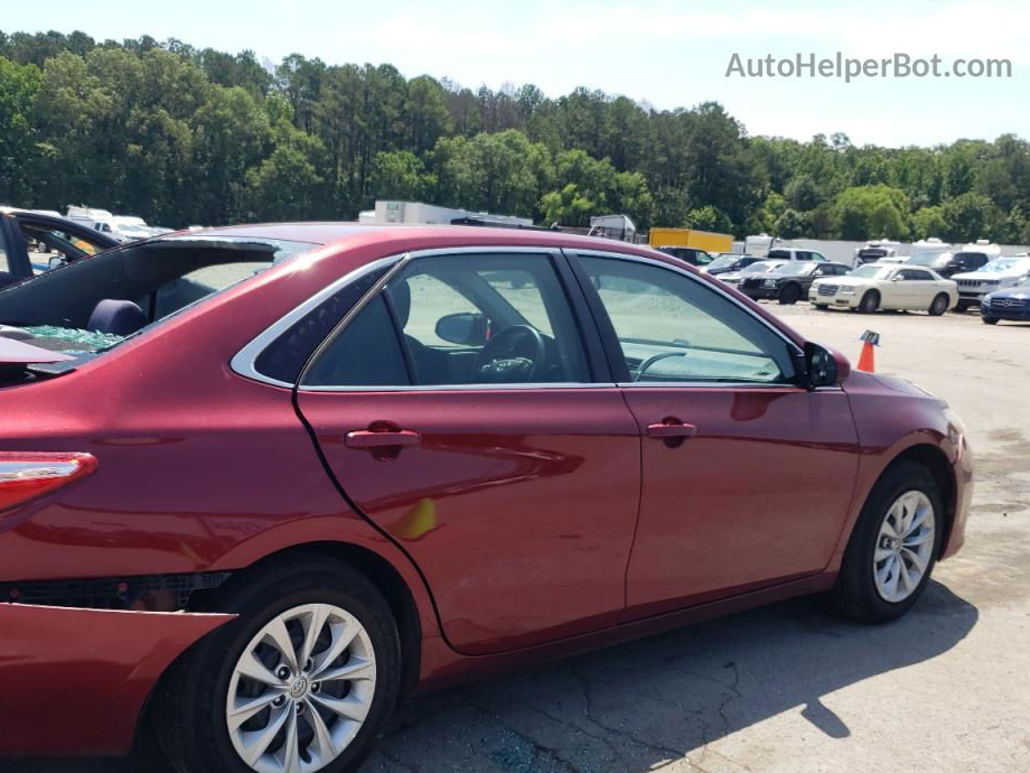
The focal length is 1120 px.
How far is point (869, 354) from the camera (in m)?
6.883
